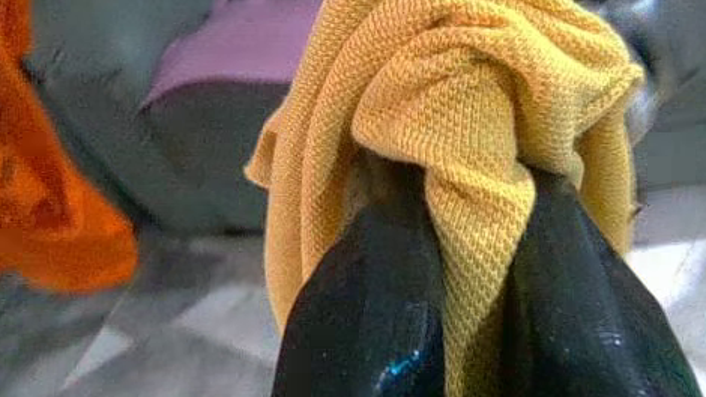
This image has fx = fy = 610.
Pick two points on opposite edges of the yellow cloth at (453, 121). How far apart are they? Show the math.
Real span ≈ 6.1 cm
Opposite edges: (304, 57), (632, 198)
Span in pixels = √((632 - 304)² + (198 - 57)²) = 357 px
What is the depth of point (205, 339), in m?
1.09
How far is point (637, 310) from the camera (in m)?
0.06
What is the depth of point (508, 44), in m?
0.07
